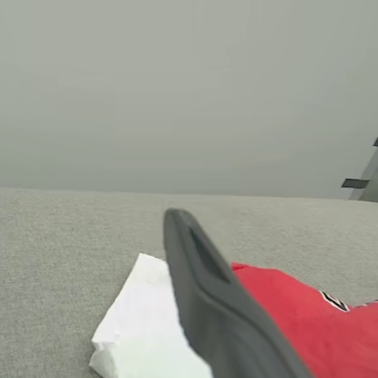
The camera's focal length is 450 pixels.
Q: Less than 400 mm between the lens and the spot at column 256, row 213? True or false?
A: False
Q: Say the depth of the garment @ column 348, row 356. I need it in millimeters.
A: About 291 mm
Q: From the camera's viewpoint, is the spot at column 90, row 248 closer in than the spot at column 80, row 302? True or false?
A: False
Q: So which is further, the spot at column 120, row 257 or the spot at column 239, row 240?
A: The spot at column 239, row 240
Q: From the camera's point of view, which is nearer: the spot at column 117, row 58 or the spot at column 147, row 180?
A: The spot at column 117, row 58
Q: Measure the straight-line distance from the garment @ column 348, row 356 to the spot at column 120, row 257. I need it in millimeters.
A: About 165 mm
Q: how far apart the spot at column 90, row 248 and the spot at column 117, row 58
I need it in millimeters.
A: About 369 mm
